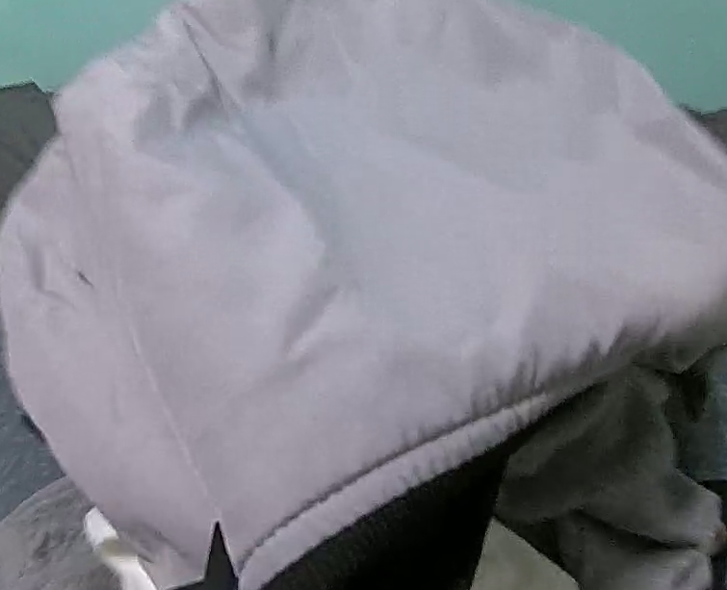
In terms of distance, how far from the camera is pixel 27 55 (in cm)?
82.8

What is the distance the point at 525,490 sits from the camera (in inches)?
9.55

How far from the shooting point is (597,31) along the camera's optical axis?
69.4 cm

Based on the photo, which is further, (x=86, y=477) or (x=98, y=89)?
(x=98, y=89)

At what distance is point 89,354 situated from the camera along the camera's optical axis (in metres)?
0.194

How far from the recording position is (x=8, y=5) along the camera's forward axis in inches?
31.13

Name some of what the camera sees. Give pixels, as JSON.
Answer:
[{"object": "lilac-grey garment", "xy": [367, 270]}]

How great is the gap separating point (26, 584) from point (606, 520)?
1.003 feet

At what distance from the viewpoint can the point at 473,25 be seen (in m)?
0.279

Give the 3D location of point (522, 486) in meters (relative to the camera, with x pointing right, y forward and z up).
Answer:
(0.072, 0.243, -0.081)

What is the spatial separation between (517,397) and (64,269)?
19.0cm

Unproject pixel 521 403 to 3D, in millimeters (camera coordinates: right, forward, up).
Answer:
(29, 105, -19)

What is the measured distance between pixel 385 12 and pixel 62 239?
0.198 metres

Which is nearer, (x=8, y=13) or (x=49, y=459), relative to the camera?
(x=49, y=459)

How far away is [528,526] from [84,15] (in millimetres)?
923

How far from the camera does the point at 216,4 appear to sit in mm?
287

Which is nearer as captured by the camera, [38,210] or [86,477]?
[86,477]

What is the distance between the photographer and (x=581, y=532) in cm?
24.0
